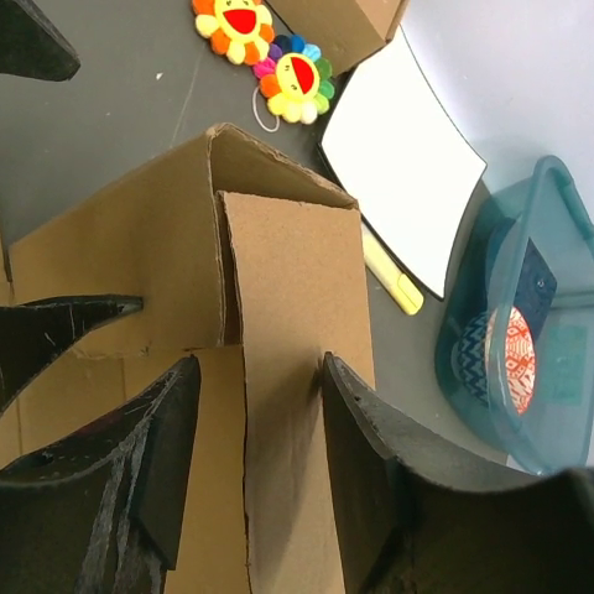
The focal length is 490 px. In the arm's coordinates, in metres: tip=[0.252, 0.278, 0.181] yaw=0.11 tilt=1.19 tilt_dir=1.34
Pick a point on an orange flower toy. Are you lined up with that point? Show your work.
Orange flower toy: at (238, 25)
Going straight down, the gripper lands at: (260, 366)
Offset right in the image ~ 0.086 m, ignoring height (the point only appears left of the landing spot because of the viewpoint)
Offset up in the image ~ 0.260 m
Image right, in the arm's axes = (cos(yaw), sin(yaw)) = (cos(0.11), sin(0.11)) = (0.994, 0.110)
Image up, in the arm's axes = (-sin(yaw), cos(yaw)) = (-0.110, 0.994)
Move = offset right * image right + offset up * image up = 0.086 * (0.994, 0.110) + 0.260 * (-0.110, 0.994) = (0.057, 0.268) m
Target = tip + move = (0.252, 0.278) + (0.057, 0.268) = (0.309, 0.546) m
Length of the move = sqrt(0.057**2 + 0.268**2) = 0.274 m
Lined up (within 0.02 m)? 0.274 >= 0.02, so no
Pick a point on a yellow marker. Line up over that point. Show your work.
Yellow marker: at (397, 284)
Going straight down, the gripper lands at: (260, 366)
Offset right in the image ~ 0.290 m
Offset up in the image ~ 0.098 m
Image right, in the arm's axes = (cos(yaw), sin(yaw)) = (cos(0.11), sin(0.11)) = (0.994, 0.110)
Image up, in the arm's axes = (-sin(yaw), cos(yaw)) = (-0.110, 0.994)
Move = offset right * image right + offset up * image up = 0.290 * (0.994, 0.110) + 0.098 * (-0.110, 0.994) = (0.277, 0.129) m
Target = tip + move = (0.252, 0.278) + (0.277, 0.129) = (0.529, 0.407) m
Length of the move = sqrt(0.277**2 + 0.129**2) = 0.306 m
Lined up already (within 0.02 m)? 0.306 >= 0.02, so no
